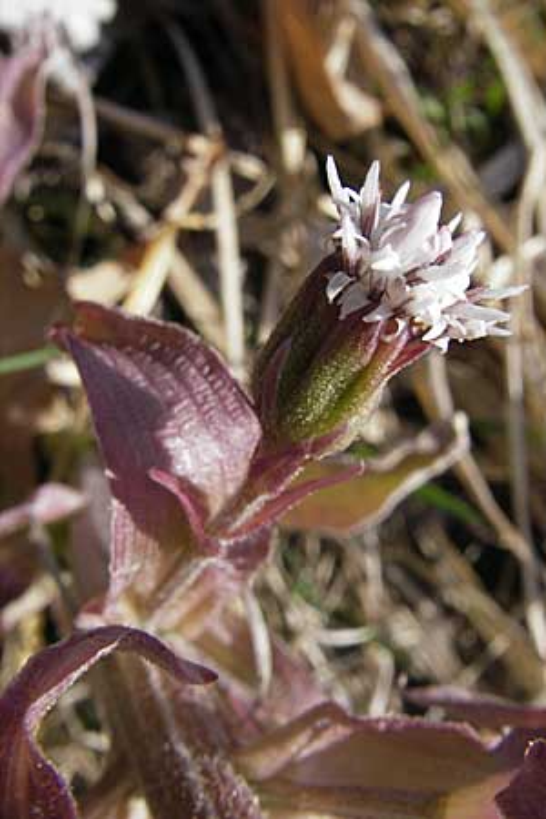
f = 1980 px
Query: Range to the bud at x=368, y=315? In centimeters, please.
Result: approximately 9.2 centimeters
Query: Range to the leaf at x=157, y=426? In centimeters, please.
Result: approximately 10.8 centimeters
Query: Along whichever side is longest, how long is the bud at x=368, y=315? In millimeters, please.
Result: approximately 14 millimeters
